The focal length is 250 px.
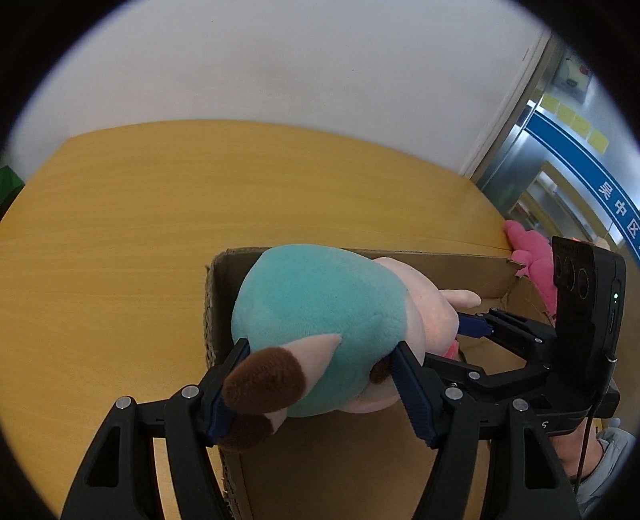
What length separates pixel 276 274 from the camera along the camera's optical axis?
113 millimetres

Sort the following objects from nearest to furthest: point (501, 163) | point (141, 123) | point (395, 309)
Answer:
point (395, 309) < point (141, 123) < point (501, 163)

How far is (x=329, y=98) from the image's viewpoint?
512 mm

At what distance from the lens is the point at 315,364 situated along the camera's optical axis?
86 mm

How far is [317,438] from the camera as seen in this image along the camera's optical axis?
160mm

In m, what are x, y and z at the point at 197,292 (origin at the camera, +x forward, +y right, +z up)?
(0.212, -0.118, -0.014)

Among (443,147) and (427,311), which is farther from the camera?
(443,147)

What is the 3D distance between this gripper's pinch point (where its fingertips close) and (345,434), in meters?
0.100

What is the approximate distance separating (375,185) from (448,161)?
1.776 feet

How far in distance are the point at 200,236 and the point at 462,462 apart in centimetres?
28.9

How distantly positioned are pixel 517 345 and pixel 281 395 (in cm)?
16.6

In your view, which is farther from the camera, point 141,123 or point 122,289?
point 141,123

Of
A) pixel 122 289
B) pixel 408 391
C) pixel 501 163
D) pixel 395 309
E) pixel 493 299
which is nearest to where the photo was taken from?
pixel 408 391

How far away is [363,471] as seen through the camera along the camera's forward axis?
5.87 inches

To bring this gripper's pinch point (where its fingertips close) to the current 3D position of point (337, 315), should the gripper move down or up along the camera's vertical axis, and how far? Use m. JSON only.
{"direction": "up", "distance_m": 0.019}

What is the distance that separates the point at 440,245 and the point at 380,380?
1.162ft

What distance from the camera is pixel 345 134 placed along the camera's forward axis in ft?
2.017

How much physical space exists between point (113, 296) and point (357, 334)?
0.229 metres

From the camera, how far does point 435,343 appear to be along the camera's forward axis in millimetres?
127

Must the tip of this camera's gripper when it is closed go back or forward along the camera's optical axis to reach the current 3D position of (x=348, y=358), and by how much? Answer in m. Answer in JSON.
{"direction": "back", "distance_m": 0.032}

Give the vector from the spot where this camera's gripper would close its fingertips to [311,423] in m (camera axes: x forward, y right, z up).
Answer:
(0.035, -0.008, -0.078)

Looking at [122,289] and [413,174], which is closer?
[122,289]

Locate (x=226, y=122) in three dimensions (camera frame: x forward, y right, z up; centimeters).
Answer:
(47.5, -22.8, 37.1)

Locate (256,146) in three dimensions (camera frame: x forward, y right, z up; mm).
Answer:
(423, -128, 257)

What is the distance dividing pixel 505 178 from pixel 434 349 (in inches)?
37.64

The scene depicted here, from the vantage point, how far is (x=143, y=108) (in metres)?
0.374

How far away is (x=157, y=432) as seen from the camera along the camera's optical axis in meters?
0.059
